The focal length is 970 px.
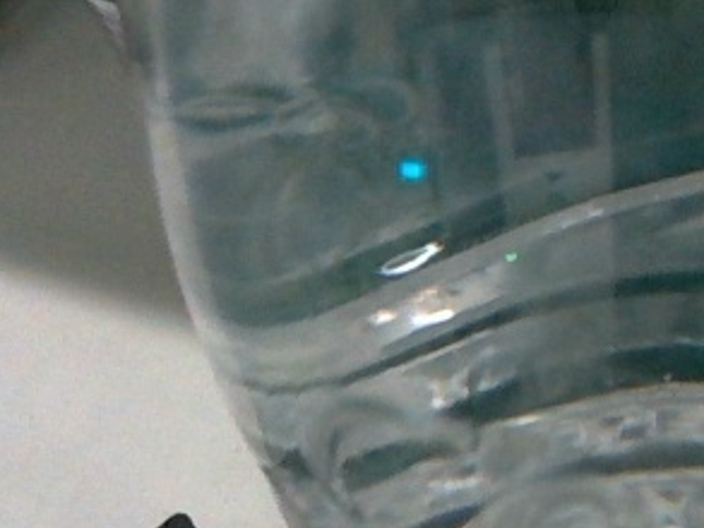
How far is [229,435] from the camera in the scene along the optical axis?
0.825ft

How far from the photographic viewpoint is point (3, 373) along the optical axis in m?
0.29

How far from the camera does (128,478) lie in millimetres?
252

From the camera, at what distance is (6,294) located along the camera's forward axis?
308 mm

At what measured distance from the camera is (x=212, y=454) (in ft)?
0.82

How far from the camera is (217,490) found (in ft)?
0.79

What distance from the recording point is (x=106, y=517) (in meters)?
0.25
